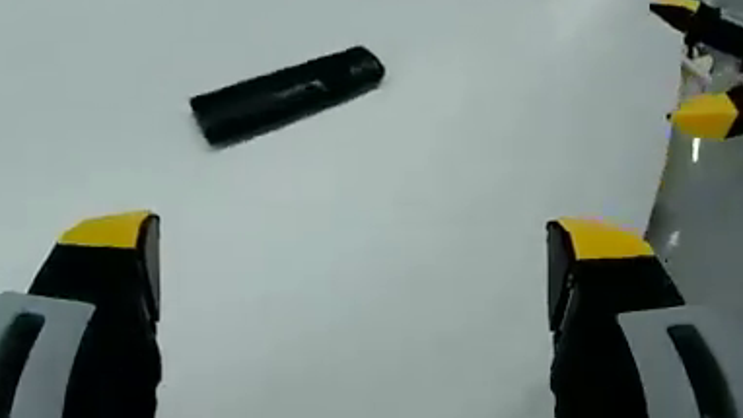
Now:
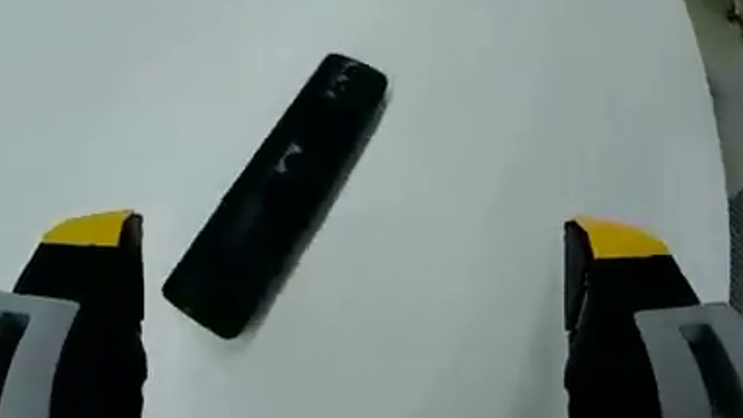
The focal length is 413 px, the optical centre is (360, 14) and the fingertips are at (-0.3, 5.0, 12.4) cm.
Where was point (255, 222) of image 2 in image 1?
[254, 114]
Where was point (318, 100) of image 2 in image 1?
[338, 66]
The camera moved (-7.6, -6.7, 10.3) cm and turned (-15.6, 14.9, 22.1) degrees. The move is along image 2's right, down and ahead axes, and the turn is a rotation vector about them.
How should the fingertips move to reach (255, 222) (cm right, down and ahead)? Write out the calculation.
Match in image 1: (254, 114)
Lens distortion: too large to triangulate
Depth by eye ~ 15.8 cm
Right of the camera ~ -4.5 cm
Down from the camera ~ 9.0 cm
Offset = (right, down, depth) - fingertips = (-4.5, 9.0, 15.8) - (-0.3, 5.0, 12.4) = (-4.2, 4.0, 3.4) cm
Would the fingertips close on that exact spot? no
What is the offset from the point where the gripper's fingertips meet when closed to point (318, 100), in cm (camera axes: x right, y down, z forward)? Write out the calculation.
Match in image 1: (338, 66)
Lens distortion: small
Without the rotation = (338, 66) rotated by (15.6, -14.9, -22.1) degrees = (229, -19)
Disparity in y = -19 - 100 = -119 px
Pixels from centre = -19 - 14 = -33 px
Depth = (focal length * move down - pixels from centre * move ahead) / disparity = (413 * (-6.7) - (-33) * 10.3) / (-119) = (-2767.1 - (-339.9)) / (-119) = -2427.2 / (-119) = 20.4 cm
Right of the camera = (x - centre x) * depth / focal length = (318 - 360) * 20.4 / 413 = -2.1 cm
Down from the camera = (y - centre y) * depth / focal length = (100 - 14) * 20.4 / 413 = 4.2 cm
Offset = (right, down, depth) - fingertips = (-2.1, 4.2, 20.4) - (-0.3, 5.0, 12.4) = (-1.8, -0.8, 8.0) cm
Would the fingertips close on that exact spot? no
